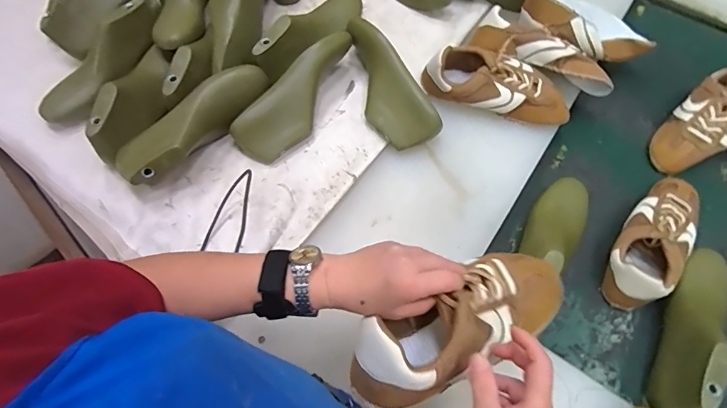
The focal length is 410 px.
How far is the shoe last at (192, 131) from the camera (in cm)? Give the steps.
Edge pixels: (126, 179), (261, 69)
Physical span across the line of sight: about 27.6 cm
Apparent span = sqrt((261 - 126)^2 + (179 - 69)^2) = 174 px
Distance = focal length * physical span / apparent span = 410 * 27.6 / 174 = 65.0 cm
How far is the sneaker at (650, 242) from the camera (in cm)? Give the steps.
Edge pixels: (685, 180), (622, 309)
Physical span across the line of sight: about 22.9 cm
Apparent span = sqrt((685 - 622)^2 + (309 - 180)^2) = 144 px
Distance = focal length * physical span / apparent span = 410 * 22.9 / 144 = 65.2 cm
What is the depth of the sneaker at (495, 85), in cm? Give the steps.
Edge pixels: (423, 69), (569, 110)
Physical span across the line of sight: about 26.1 cm
Apparent span = sqrt((569 - 423)^2 + (110 - 69)^2) = 152 px
Distance = focal length * physical span / apparent span = 410 * 26.1 / 152 = 70.4 cm
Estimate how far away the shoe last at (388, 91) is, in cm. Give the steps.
Edge pixels: (349, 21), (431, 139)
Physical span across the line of sight: about 24.9 cm
Apparent span = sqrt((431 - 349)^2 + (139 - 21)^2) = 144 px
Distance = focal length * physical span / apparent span = 410 * 24.9 / 144 = 70.9 cm
